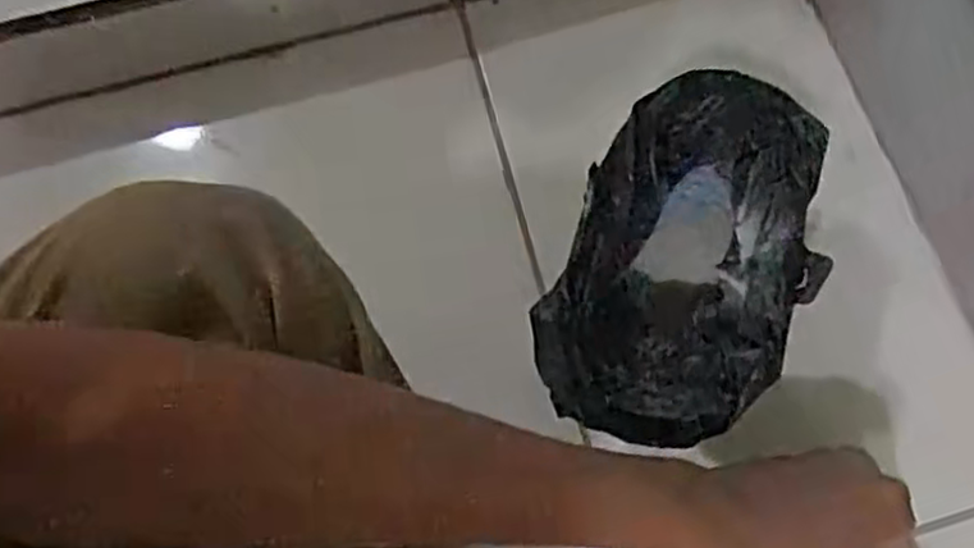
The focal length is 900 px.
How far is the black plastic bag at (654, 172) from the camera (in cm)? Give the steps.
Edge pixels: (767, 82), (618, 440)
Actual span: about 20.9 cm
Span in the image = sqrt((767 - 618)^2 + (440 - 82)^2) = 388 px
Distance = focal length * actual span / span in the image = 900 * 20.9 / 388 = 48.5 cm
